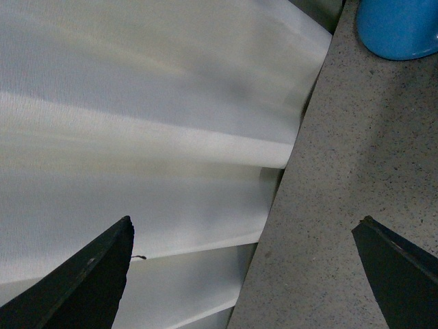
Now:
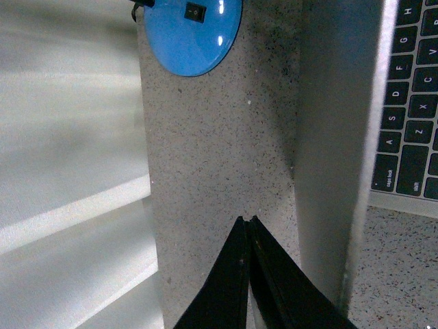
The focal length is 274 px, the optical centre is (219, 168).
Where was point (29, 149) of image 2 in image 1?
[225, 77]
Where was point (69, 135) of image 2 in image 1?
[253, 80]
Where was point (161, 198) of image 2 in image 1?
[298, 171]
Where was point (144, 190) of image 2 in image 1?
[284, 158]
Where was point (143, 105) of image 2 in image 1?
[317, 80]
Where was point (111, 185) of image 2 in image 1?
[267, 138]
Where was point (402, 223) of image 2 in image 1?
out of view
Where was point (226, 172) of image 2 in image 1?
[397, 161]
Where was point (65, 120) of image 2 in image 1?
[256, 66]
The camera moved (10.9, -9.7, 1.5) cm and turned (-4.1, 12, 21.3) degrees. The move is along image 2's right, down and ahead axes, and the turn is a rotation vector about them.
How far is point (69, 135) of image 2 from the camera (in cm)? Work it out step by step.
In image 1: (253, 80)
Lens distortion: small
Without the rotation = (253, 80) rotated by (4.1, -12, -21.3) degrees = (158, 61)
Disparity in x = 158 − 69 = 89 px
Pixels from centre = 158 − 219 = -61 px
Depth = (focal length × move right − pixels from centre × move ahead) / disparity = (274 × 10.9 − (-61) × 1.5) / 89 = (2986.6 − (-91.5)) / 89 = 3078.1 / 89 = 34.6 cm
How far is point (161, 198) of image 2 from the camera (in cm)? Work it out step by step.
In image 1: (298, 171)
Lens distortion: small
Without the rotation = (298, 171) rotated by (4.1, -12, -21.3) degrees = (232, 134)
Disparity in x = 232 − 161 = 71 px
Pixels from centre = 232 − 219 = 13 px
Depth = (focal length × move right − pixels from centre × move ahead) / disparity = (274 × 10.9 − 13 × 1.5) / 71 = (2986.6 − 19.5) / 71 = 2967.1 / 71 = 41.8 cm
